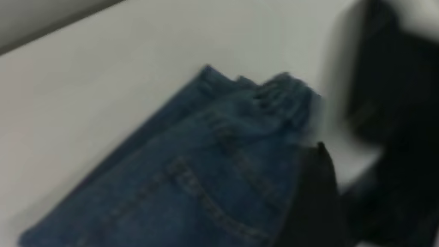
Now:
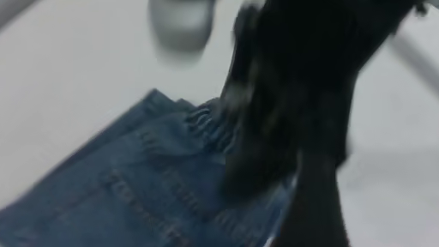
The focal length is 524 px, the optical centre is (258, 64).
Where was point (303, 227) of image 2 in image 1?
on the gripper
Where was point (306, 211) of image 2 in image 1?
on the gripper
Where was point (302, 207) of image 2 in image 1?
on the gripper
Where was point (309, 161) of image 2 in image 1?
on the gripper
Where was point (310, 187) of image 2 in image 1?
on the gripper
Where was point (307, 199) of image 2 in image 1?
on the gripper
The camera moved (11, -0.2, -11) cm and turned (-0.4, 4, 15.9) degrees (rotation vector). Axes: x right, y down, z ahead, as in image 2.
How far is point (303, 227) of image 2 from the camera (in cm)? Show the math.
In image 1: it moves with the camera, so can't triangulate
Depth ≈ 9.2 cm
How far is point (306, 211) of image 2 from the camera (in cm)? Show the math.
In image 1: it moves with the camera, so can't triangulate
Depth ≈ 9.7 cm
